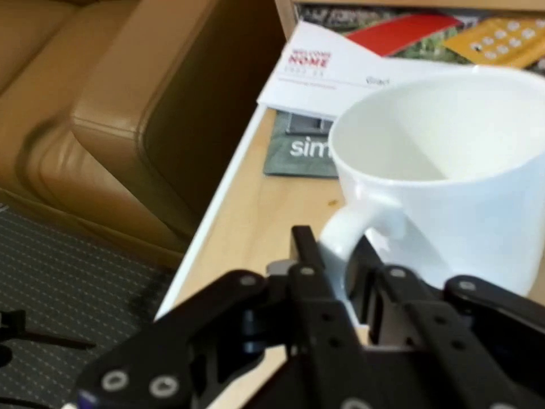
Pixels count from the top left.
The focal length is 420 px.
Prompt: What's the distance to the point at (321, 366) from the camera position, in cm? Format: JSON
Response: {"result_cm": 7.9}

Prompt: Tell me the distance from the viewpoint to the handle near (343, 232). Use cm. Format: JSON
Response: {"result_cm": 14.9}

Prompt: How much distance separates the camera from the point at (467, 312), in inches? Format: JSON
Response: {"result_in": 4.6}

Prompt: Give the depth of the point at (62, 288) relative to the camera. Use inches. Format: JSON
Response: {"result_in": 47.2}

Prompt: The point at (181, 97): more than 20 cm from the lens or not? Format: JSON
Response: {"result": true}

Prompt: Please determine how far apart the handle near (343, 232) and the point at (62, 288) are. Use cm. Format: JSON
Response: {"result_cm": 125.2}

